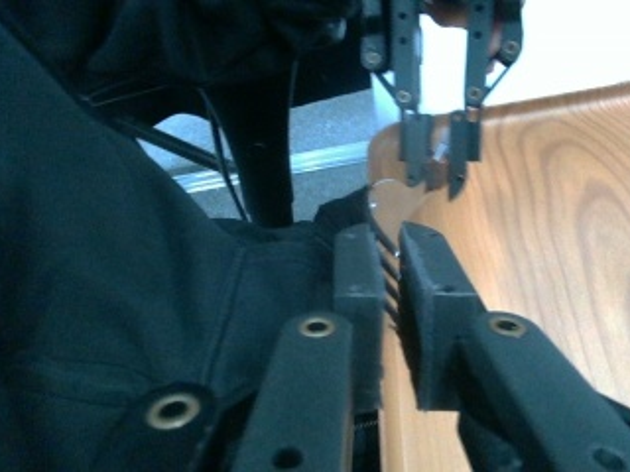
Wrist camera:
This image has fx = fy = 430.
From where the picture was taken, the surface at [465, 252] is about 10.2 inches away.
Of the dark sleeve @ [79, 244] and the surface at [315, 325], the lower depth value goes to the surface at [315, 325].
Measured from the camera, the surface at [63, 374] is 7.8 inches away.
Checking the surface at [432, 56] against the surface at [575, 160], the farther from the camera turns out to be the surface at [432, 56].
